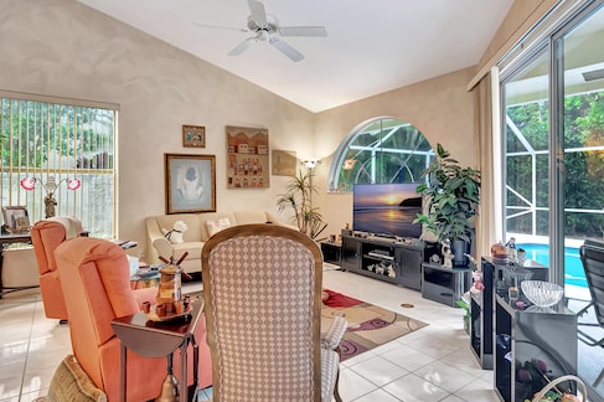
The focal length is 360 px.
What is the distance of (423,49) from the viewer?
408cm

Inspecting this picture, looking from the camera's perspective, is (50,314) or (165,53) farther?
(165,53)

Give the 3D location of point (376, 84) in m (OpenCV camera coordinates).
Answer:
(1.13, -1.76, 5.31)

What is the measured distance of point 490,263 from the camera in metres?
2.58

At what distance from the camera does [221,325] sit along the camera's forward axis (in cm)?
150

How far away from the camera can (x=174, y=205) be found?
565 centimetres

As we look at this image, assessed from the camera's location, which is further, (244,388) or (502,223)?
(502,223)

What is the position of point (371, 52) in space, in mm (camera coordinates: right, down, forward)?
(877, -1862, 4393)

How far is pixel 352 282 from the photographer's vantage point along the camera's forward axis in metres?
5.05

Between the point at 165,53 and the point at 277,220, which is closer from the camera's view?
the point at 165,53

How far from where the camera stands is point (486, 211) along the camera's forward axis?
378cm

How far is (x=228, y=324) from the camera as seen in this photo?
1490 millimetres

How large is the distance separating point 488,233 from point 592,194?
164 cm

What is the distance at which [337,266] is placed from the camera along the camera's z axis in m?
5.91

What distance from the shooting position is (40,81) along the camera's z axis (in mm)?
4624

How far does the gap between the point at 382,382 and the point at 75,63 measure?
5.29 metres

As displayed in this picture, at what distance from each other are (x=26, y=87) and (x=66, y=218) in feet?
7.06

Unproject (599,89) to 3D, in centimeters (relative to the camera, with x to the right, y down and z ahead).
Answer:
(183, -68, 212)

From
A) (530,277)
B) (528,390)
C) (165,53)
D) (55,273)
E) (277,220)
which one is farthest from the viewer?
(277,220)

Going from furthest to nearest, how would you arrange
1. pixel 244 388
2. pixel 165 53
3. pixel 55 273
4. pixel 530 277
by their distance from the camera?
pixel 165 53 > pixel 55 273 > pixel 530 277 > pixel 244 388

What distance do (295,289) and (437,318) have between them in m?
2.75

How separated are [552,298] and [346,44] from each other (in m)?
3.49

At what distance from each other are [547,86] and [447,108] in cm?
180
